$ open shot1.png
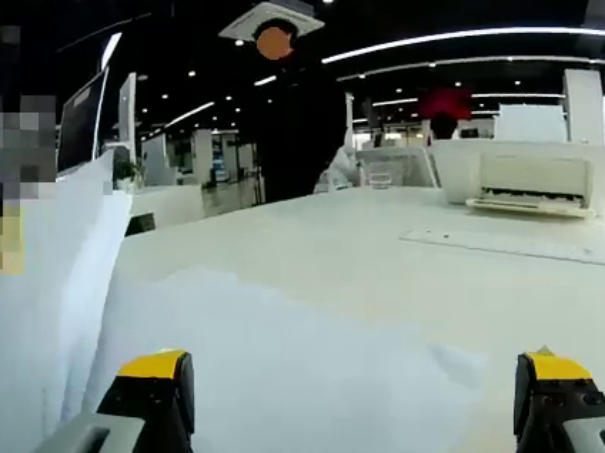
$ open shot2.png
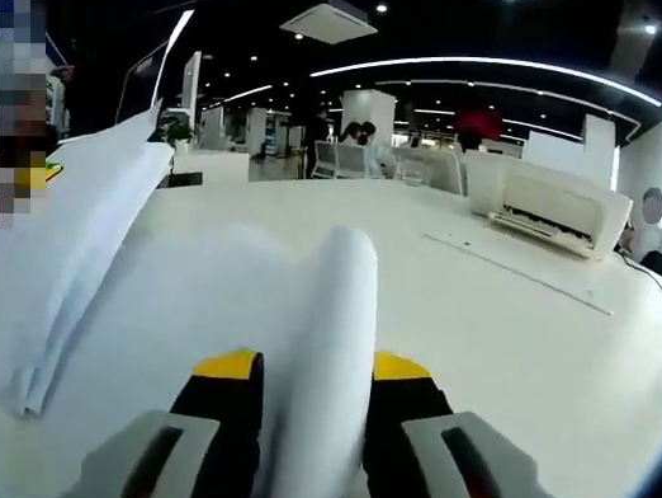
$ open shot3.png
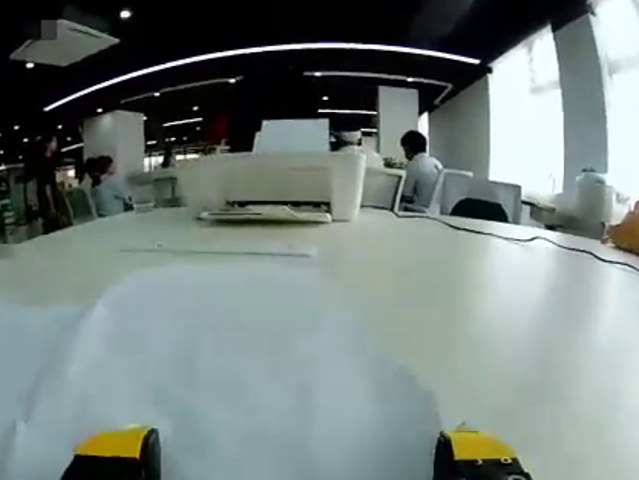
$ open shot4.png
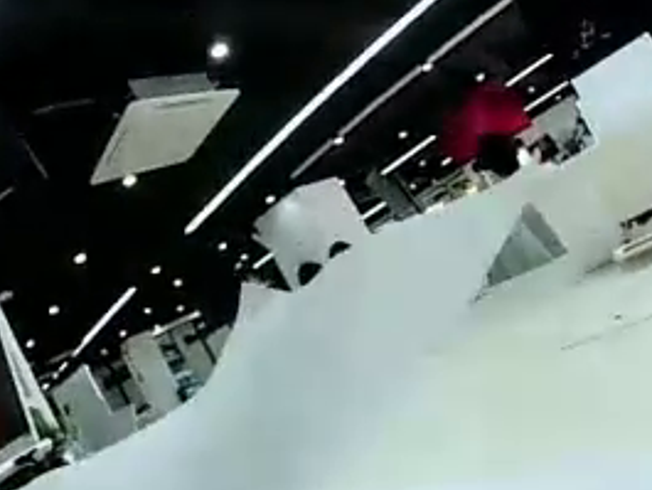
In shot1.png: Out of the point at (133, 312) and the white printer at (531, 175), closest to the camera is the point at (133, 312).
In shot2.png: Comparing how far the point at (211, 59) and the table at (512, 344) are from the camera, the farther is the point at (211, 59).
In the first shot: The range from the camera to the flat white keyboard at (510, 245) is 30.7cm.
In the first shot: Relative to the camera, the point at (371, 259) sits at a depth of 32.5cm.
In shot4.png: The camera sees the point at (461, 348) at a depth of 67.2cm.
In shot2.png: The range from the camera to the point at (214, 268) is 20.7cm.
